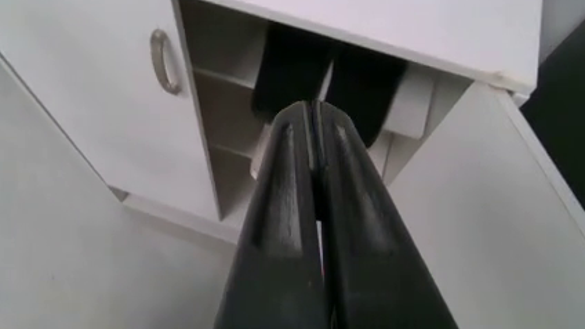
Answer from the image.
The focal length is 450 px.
From where this photo was taken, how far away is pixel (287, 96) (inches)? Answer in JSON. Answer: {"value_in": 23}
how far pixel (261, 85) from pixel (272, 102)
Answer in inches. Answer in JSON. Answer: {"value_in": 1}
need distance pixel (196, 54) to pixel (287, 96)
Answer in inches. Answer in JSON. Answer: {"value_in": 6}
What's the distance to pixel (272, 102) from the camera position (inches)? Answer in JSON. Answer: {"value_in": 23}
